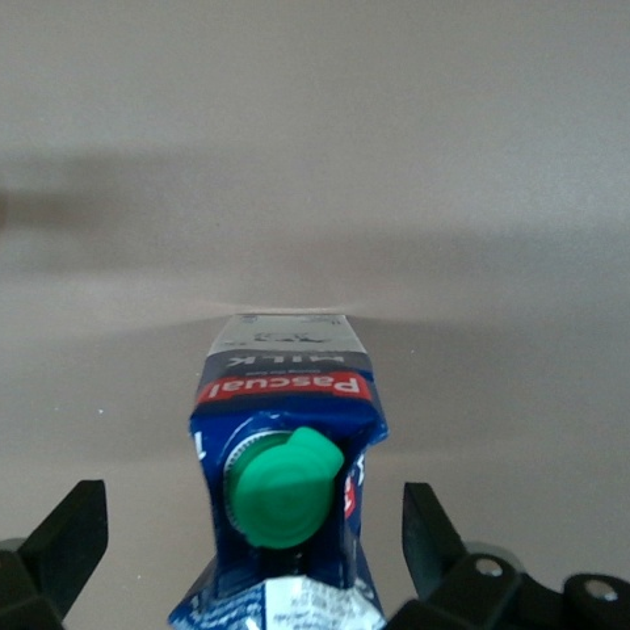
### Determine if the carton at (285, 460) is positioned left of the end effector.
no

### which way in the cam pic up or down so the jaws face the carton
up

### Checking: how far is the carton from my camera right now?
14.4cm

